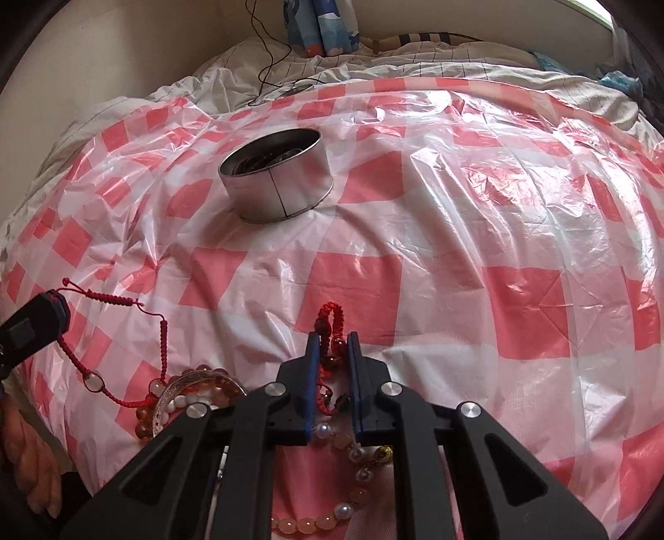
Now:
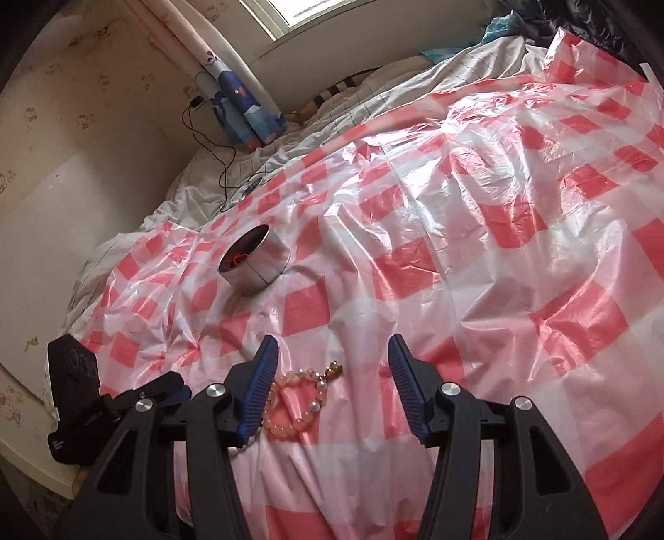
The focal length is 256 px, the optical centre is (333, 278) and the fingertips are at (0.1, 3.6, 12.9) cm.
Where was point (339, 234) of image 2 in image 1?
[436, 196]
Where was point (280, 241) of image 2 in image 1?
[326, 160]
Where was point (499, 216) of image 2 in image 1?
[636, 297]
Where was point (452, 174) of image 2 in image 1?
[590, 203]
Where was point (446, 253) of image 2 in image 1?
[583, 315]
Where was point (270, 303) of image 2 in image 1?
[285, 253]
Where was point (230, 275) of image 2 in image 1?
[235, 182]
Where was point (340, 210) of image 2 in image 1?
[438, 162]
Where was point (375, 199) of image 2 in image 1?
[489, 172]
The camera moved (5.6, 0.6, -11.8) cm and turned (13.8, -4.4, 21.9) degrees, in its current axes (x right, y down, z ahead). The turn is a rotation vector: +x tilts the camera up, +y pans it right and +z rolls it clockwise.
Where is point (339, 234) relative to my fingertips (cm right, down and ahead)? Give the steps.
In image 1: (436, 196)
Lens distortion: small
Corrected for the turn = (436, 196) rotated by (-13.8, 4.4, -21.9) degrees = (426, 223)
Disparity in x = 426 - 339 = 87 px
Pixels from centre = 426 - 333 = 93 px
Depth = (focal length × move right - pixels from centre × move ahead) / disparity = (256 × 5.6 - 93 × (-11.8)) / 87 = (1433.6 - (-1097.4)) / 87 = 2531 / 87 = 29.1 cm
Right of the camera = (x - centre x) × depth / focal length = (339 - 333) × 29.1 / 256 = 0.7 cm
Down from the camera = (y - centre y) × depth / focal length = (234 - 278) × 29.1 / 256 = -5.0 cm
From the fingertips = (right, down, depth) - fingertips = (0.7, -5.0, 29.1) - (0.1, 3.6, 12.9) = (0.6, -8.6, 16.2) cm
Between the fingers? no
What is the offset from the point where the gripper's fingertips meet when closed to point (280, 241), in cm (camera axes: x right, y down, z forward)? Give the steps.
In image 1: (326, 160)
Lens distortion: small
Corrected for the turn = (326, 160) rotated by (-13.8, 4.4, -21.9) degrees = (316, 234)
Disparity in x = 316 - 280 = 36 px
Pixels from centre = 316 - 333 = -17 px
Depth = (focal length × move right - pixels from centre × move ahead) / disparity = (256 × 5.6 - (-17) × (-11.8)) / 36 = (1433.6 - 200.6) / 36 = 1233 / 36 = 34.2 cm
Right of the camera ≈ -7.3 cm
Down from the camera ≈ -5.2 cm
From the fingertips = (right, down, depth) - fingertips = (-7.3, -5.2, 34.2) - (0.1, 3.6, 12.9) = (-7.4, -8.8, 21.3) cm
Between the fingers? no
